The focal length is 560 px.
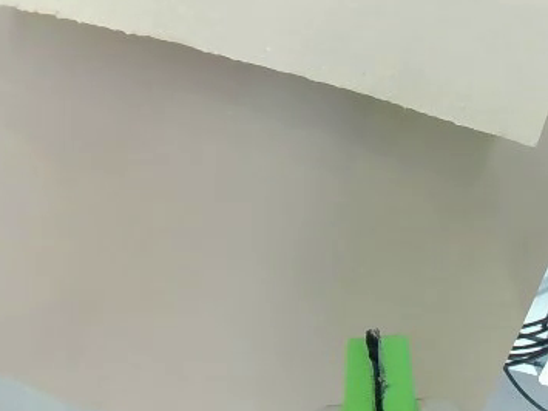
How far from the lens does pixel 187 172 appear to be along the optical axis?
39.4 cm

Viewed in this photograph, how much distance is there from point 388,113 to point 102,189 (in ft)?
0.71

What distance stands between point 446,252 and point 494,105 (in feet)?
0.59

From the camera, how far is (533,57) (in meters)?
0.21

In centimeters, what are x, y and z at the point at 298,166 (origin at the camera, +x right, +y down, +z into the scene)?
(1.7, -2.7, 37.9)

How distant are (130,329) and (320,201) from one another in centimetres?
19.5

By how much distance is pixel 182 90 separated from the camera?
1.235 ft

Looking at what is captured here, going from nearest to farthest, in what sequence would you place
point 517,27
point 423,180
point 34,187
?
point 517,27
point 423,180
point 34,187

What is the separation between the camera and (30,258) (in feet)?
1.45

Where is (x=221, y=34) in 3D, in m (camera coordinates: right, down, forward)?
(-0.023, -0.072, 0.230)

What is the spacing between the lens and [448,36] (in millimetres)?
218

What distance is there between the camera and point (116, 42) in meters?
0.37

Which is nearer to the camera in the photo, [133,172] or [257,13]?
[257,13]

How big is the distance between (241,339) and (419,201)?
0.17 metres

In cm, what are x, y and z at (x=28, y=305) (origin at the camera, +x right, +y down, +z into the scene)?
(-21.9, 8.7, 46.0)

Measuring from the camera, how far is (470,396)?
413 millimetres

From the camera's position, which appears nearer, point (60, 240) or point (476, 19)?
point (476, 19)

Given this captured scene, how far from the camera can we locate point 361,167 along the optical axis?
37.1 centimetres

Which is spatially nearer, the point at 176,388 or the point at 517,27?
the point at 517,27

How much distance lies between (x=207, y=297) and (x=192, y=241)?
1.82 inches

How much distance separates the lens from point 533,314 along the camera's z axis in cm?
51.5

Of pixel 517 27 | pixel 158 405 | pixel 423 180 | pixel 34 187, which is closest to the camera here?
pixel 517 27

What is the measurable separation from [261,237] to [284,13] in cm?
20.3
